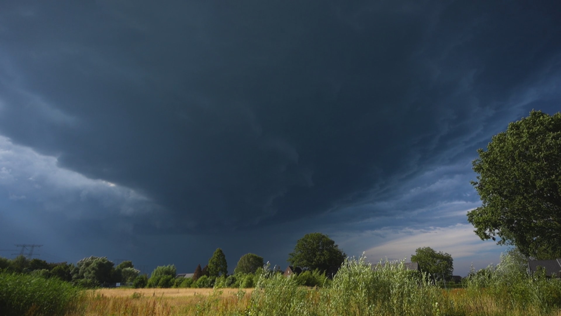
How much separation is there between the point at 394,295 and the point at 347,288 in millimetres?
1830

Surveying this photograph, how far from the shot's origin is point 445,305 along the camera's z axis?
45.6ft

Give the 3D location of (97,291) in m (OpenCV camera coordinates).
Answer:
(-15.17, 11.07, 21.77)

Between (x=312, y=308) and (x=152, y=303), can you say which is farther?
(x=152, y=303)

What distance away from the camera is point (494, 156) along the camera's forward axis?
75.0 ft

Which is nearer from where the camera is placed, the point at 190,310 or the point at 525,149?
the point at 190,310

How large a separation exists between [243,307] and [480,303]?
15061mm

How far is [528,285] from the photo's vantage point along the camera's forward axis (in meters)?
15.7

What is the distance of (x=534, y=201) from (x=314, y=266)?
61234mm

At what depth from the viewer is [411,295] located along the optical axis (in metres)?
9.97

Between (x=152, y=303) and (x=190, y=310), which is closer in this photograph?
(x=190, y=310)

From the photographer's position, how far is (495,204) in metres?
22.5

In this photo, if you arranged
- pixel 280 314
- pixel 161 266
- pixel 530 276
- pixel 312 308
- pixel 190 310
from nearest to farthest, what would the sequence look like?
pixel 280 314 < pixel 312 308 < pixel 190 310 < pixel 530 276 < pixel 161 266

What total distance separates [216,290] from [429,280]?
1158 centimetres

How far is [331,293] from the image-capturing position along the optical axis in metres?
10.2

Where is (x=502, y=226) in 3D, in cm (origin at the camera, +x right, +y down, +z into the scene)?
(1952, 602, 2303)

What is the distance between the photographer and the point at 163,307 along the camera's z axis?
13180 mm

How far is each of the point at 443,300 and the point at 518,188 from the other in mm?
13593

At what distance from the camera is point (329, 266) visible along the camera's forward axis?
74.1 metres

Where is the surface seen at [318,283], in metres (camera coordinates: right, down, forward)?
(4.89, 16.02, 33.62)

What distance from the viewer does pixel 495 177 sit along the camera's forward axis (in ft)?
73.7

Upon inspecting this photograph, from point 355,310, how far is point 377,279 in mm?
1552

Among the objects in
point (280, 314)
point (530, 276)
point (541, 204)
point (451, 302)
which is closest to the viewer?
point (280, 314)
